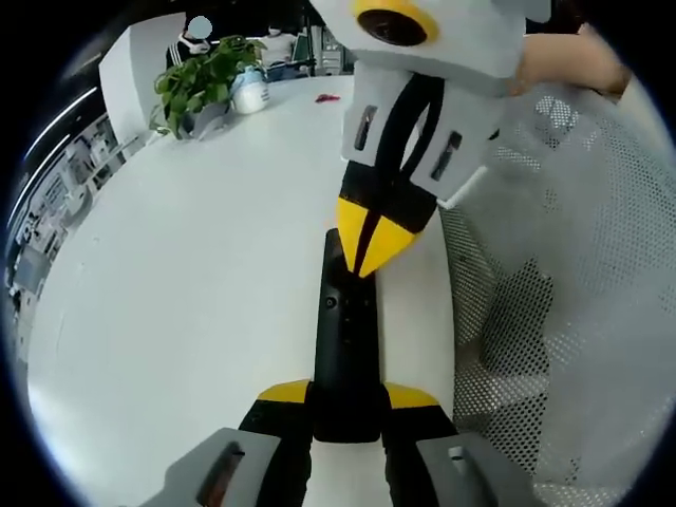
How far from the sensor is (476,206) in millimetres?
188

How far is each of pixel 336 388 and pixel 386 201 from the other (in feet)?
0.336

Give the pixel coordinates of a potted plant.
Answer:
[201, 79]

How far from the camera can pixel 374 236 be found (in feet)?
0.382

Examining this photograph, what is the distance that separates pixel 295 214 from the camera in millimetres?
205

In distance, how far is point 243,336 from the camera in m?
0.139

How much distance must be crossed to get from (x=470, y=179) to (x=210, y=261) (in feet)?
0.677

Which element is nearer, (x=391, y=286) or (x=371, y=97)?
(x=371, y=97)

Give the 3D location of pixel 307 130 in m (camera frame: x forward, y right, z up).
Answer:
(0.338, -0.076, 0.259)

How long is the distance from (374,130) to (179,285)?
0.200 m

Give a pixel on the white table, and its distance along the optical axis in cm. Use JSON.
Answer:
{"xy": [190, 275], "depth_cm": 16.8}

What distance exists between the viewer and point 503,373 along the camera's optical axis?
0.113 metres

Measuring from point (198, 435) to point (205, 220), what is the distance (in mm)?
214

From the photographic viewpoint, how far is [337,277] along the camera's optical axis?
5.80 inches

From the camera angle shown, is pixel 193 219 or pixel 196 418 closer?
pixel 196 418

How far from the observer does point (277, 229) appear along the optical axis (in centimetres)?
19.4

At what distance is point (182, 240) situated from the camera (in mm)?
192

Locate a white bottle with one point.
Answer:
(250,93)

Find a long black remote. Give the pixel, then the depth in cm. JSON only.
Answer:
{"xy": [343, 349], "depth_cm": 12.4}

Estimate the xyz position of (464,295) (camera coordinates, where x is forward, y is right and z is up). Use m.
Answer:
(0.163, 0.093, -0.017)
